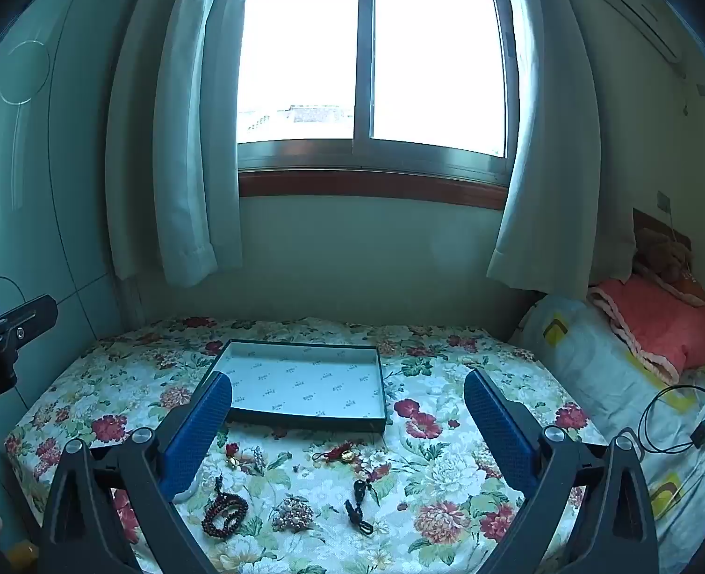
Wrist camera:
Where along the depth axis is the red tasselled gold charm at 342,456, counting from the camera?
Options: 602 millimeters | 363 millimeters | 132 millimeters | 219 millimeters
363 millimeters
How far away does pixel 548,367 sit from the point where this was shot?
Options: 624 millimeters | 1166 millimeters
624 millimeters
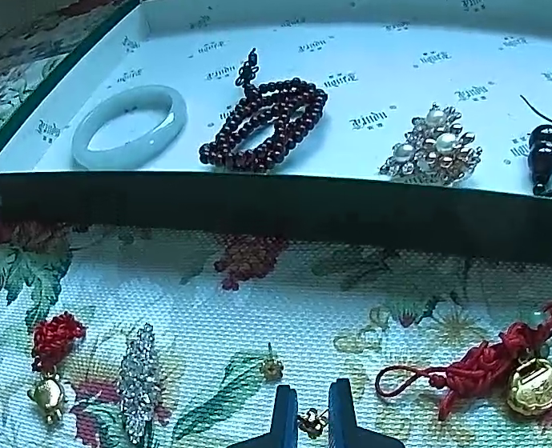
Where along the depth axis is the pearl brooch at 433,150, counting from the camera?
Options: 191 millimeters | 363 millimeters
191 millimeters
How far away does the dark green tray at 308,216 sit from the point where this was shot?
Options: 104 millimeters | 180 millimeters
180 millimeters
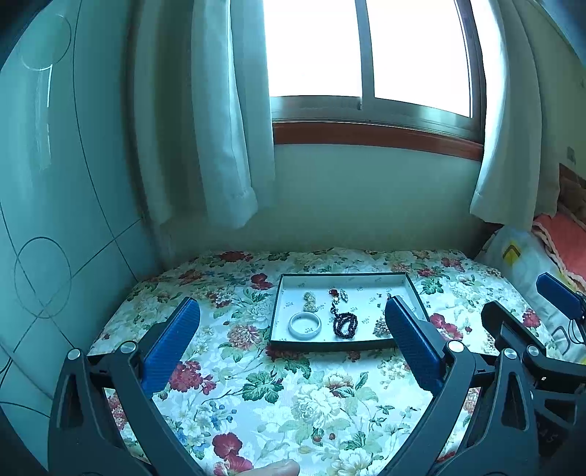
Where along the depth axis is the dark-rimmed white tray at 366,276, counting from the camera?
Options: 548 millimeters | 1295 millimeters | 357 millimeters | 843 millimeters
548 millimeters
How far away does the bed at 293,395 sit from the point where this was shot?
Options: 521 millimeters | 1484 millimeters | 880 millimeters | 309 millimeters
309 millimeters
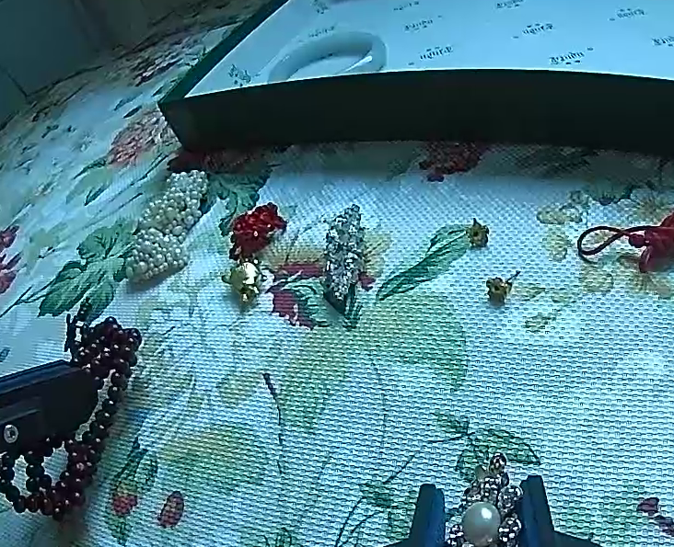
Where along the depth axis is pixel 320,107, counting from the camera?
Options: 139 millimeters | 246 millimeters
246 millimeters
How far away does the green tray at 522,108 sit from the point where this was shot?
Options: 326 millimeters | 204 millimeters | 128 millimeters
204 millimeters
